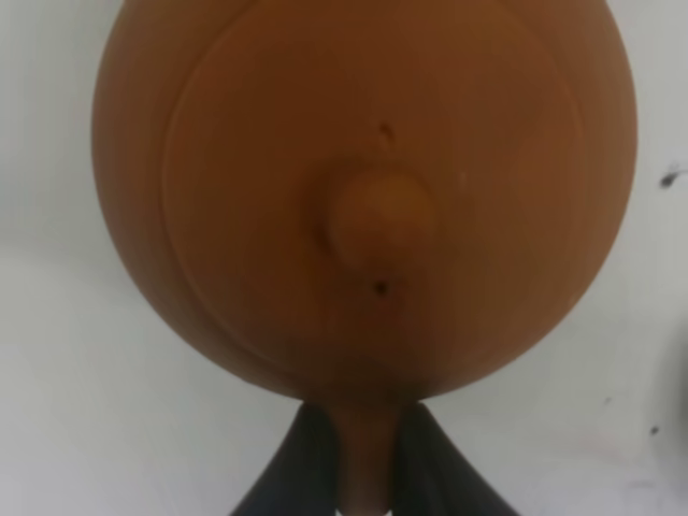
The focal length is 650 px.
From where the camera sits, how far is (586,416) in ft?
0.666

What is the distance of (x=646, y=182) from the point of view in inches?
6.55

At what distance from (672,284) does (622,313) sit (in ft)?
0.049

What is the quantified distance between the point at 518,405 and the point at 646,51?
10.9 cm

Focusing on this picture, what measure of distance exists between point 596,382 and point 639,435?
0.081 feet

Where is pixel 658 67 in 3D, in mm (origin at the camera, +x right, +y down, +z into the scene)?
(72, -45, 153)

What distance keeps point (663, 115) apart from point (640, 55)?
1.6 cm

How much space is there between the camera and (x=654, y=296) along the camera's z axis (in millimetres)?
180

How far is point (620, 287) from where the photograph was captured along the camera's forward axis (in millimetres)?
181

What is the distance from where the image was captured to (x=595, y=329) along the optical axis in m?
0.189

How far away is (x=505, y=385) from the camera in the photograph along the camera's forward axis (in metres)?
0.203

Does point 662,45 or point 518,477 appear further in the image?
point 518,477

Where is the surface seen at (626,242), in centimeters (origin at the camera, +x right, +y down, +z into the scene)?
(7.3, -0.5, 17.5)

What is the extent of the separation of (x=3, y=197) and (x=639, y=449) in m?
0.205

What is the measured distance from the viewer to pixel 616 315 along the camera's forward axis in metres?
0.185

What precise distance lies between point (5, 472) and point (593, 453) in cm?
20.4

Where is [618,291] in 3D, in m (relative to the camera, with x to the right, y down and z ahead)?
(0.074, 0.008, 0.182)

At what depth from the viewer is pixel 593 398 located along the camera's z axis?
0.199m

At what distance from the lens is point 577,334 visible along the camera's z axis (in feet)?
0.626
